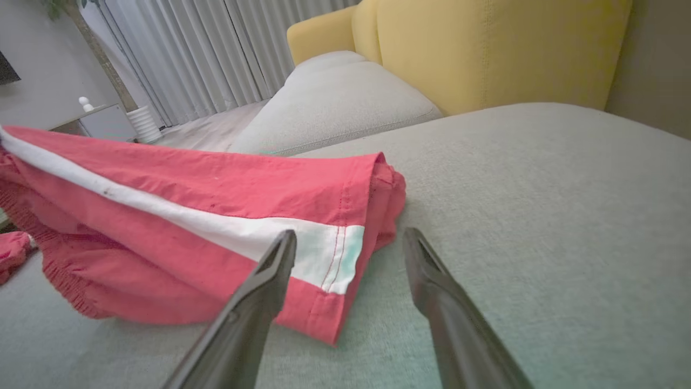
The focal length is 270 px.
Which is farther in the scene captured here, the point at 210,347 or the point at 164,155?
the point at 164,155

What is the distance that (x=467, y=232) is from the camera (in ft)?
0.66

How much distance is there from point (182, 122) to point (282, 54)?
163.5 cm

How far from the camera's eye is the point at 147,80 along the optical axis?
128.33 inches

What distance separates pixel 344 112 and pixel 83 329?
0.58 metres

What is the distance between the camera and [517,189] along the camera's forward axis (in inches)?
8.91

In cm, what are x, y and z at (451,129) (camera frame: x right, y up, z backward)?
(14.5, 12.0, -36.5)

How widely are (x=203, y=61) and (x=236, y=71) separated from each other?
40.5cm

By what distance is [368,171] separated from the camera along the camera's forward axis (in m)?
0.18

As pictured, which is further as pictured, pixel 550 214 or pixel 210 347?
pixel 550 214

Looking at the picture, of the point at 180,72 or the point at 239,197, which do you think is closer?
the point at 239,197

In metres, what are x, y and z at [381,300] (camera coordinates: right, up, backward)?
(0.023, -0.054, -0.171)

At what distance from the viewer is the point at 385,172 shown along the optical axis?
19.5cm

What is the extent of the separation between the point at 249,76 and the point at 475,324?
12.896 feet

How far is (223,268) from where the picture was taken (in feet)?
0.55

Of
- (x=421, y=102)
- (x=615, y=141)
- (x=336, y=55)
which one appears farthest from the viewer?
(x=336, y=55)

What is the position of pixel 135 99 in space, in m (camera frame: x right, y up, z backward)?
(-2.492, 1.388, -3.057)

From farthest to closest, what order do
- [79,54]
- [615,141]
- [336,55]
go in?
[79,54] > [336,55] > [615,141]

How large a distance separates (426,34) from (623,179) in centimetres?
68.1

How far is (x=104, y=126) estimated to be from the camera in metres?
2.27

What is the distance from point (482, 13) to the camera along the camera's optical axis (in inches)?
18.52

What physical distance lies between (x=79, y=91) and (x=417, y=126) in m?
3.52

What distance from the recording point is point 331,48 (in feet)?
8.18
